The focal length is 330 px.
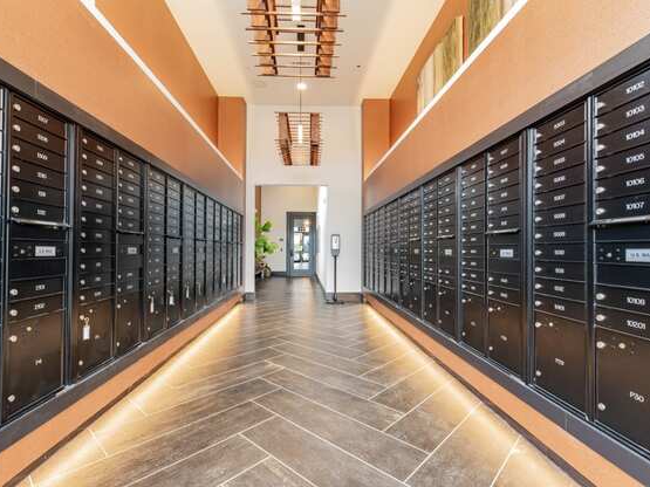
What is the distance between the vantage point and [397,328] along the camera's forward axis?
404 centimetres

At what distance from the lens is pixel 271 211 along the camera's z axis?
39.4ft

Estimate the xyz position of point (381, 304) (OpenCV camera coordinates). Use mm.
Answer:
(807, 891, 4905)

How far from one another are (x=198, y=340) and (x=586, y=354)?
127 inches

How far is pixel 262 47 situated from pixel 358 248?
12.5 ft

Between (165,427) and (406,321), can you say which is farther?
(406,321)

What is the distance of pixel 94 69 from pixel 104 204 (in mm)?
700

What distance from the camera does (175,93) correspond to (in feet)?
13.0

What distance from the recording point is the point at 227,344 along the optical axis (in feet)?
10.8

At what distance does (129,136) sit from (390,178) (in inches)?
124

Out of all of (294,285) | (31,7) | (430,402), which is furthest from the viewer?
(294,285)

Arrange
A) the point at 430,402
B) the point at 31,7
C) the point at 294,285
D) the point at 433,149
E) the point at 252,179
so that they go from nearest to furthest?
the point at 31,7
the point at 430,402
the point at 433,149
the point at 252,179
the point at 294,285

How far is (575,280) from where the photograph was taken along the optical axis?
1369 mm

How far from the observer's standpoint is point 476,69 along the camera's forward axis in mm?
2154

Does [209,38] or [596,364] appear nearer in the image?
[596,364]

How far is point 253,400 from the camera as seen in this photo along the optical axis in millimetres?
2030

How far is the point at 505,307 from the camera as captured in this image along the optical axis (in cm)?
187

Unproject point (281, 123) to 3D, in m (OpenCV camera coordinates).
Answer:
(-0.72, -1.97, 5.46)

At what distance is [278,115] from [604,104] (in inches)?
232

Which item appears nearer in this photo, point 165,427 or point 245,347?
point 165,427

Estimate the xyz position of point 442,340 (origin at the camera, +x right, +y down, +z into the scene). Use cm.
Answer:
(90, 75, 263)

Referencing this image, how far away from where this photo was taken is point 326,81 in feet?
18.7

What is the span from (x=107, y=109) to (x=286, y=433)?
2.00 m
